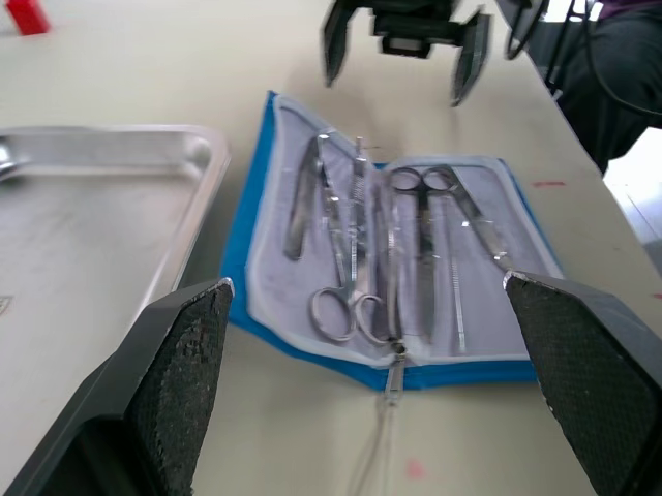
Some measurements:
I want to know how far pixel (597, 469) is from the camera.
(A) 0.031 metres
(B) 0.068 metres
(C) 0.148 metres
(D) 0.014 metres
(B) 0.068 metres
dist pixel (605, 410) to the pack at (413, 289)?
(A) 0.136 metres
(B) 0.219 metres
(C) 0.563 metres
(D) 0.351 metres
(A) 0.136 metres
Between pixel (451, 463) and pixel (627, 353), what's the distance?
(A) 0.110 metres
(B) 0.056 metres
(A) 0.110 metres
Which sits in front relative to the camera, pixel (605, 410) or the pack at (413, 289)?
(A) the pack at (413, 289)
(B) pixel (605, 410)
(B) pixel (605, 410)
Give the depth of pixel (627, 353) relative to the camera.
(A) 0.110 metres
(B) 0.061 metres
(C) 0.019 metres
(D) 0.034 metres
(B) 0.061 metres
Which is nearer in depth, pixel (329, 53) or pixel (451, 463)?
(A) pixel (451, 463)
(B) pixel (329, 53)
(A) pixel (451, 463)
